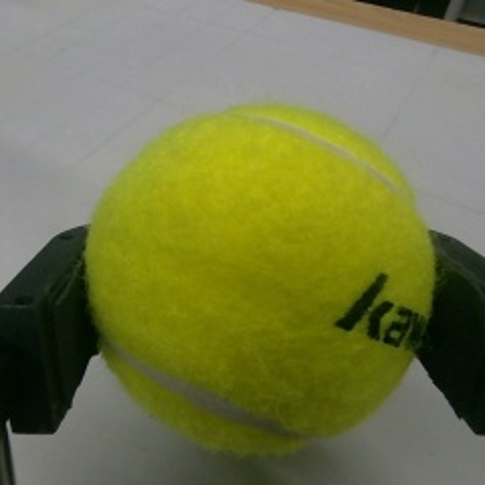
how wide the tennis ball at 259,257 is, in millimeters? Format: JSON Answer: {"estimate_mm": 49}
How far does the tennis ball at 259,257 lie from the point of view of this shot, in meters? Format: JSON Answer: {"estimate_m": 0.050}
